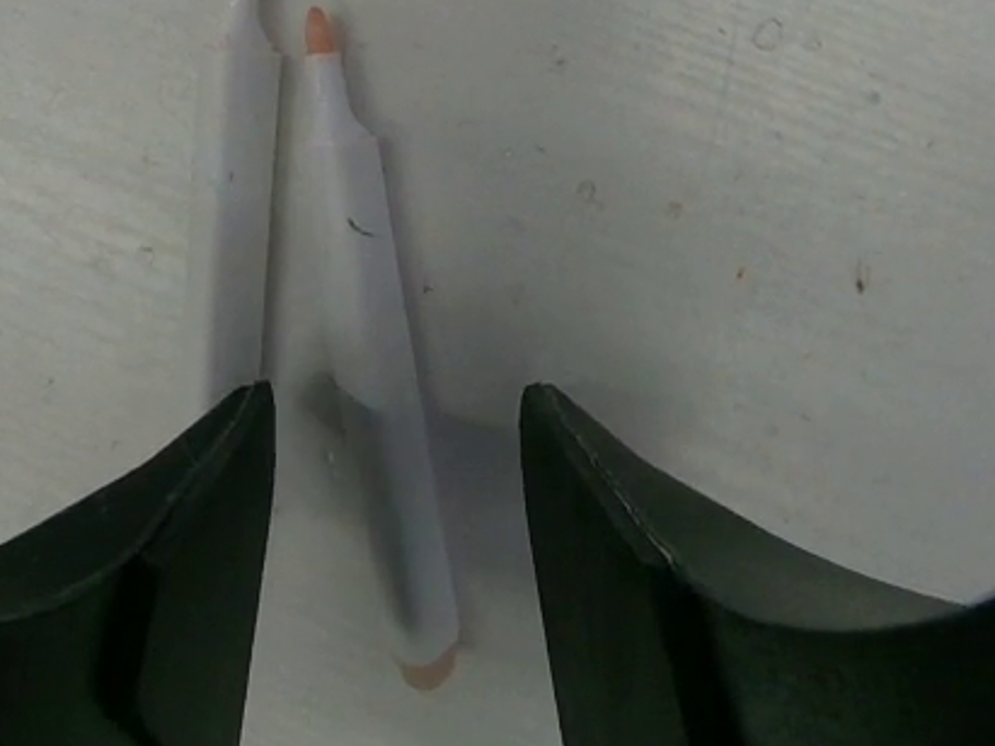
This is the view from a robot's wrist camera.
how wide is the white pen at pixel <371, 357>, more than 1 inch? Yes or no? Answer: no
What's your best estimate of how long the white pen at pixel <371, 357> is in inches? Answer: 4.7 inches
